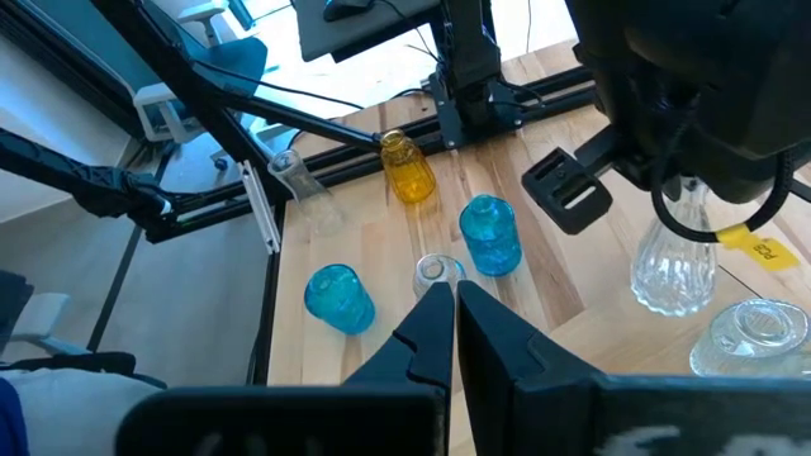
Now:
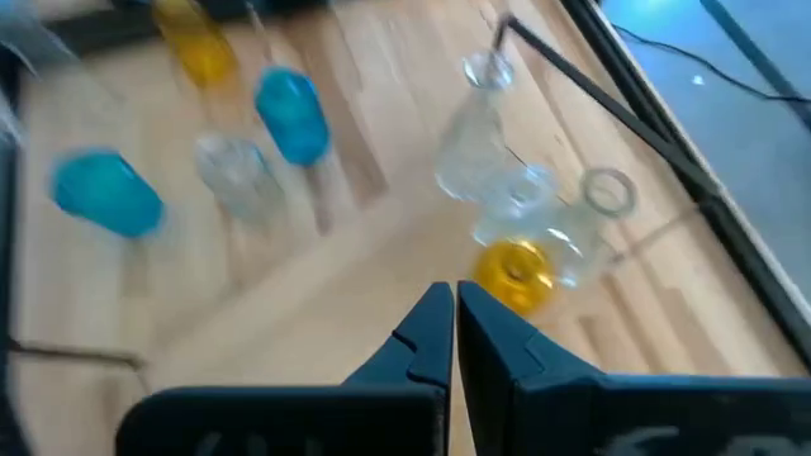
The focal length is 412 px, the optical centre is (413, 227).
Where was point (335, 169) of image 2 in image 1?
[525, 280]
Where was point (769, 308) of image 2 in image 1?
out of view
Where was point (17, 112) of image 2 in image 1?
[280, 231]
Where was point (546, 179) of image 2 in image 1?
[791, 313]
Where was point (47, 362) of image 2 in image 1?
hidden
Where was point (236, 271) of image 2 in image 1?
hidden
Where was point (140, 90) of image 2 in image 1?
[361, 210]
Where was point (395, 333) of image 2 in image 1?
on the gripper
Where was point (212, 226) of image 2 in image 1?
hidden
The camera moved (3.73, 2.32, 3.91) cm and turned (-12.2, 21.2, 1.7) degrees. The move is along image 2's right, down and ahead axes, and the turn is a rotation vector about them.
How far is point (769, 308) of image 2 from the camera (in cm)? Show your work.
Same point in image 1: out of view, so can't triangulate
Depth ~ 41.1 cm
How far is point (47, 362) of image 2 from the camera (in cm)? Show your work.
Same point in image 1: hidden, so can't triangulate
Depth ~ 39.7 cm
